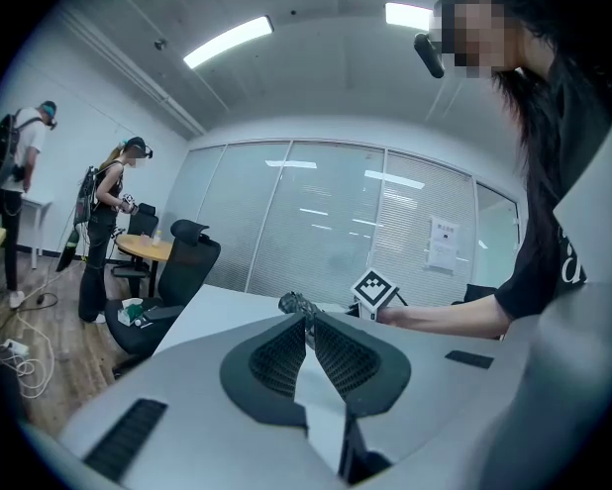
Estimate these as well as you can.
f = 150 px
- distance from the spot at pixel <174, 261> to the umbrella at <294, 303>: 1039 mm
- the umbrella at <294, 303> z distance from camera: 343 mm
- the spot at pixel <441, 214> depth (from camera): 1125 mm
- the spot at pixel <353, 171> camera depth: 1365 mm
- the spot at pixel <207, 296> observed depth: 641 mm
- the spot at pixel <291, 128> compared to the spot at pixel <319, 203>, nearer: the spot at pixel <319, 203>
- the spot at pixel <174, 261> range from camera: 860 mm
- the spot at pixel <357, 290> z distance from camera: 272 mm
